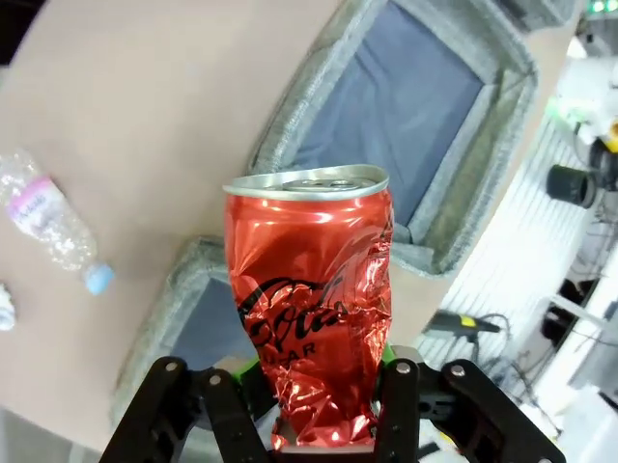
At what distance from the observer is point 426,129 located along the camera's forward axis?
365mm

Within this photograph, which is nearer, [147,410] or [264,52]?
[147,410]

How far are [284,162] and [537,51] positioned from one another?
0.41 metres

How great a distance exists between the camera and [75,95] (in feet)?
0.86

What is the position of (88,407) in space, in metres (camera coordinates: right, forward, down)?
(-0.294, 0.356, 0.224)

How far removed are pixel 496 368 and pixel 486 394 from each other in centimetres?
85.0

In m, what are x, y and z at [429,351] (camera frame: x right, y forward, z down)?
(0.235, 0.652, 0.228)

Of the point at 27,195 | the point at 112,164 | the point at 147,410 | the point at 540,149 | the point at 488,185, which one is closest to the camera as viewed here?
the point at 147,410

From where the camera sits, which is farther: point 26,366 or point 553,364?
point 553,364

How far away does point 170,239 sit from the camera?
0.33 meters

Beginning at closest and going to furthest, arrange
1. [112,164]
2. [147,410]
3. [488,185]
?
[147,410] < [112,164] < [488,185]

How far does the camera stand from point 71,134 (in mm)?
272

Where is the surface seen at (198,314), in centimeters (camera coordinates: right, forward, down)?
(-12.1, 35.5, 8.2)

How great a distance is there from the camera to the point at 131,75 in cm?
27.4

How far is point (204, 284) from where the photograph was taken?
13.59 inches

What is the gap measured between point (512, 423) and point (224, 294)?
31.6 cm

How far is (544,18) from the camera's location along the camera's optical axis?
307mm

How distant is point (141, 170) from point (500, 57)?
0.42 m

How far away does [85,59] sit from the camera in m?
0.25

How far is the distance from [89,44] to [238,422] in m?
0.35

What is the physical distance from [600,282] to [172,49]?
1.02 m

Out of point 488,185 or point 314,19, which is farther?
point 488,185

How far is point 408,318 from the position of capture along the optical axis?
0.44 meters
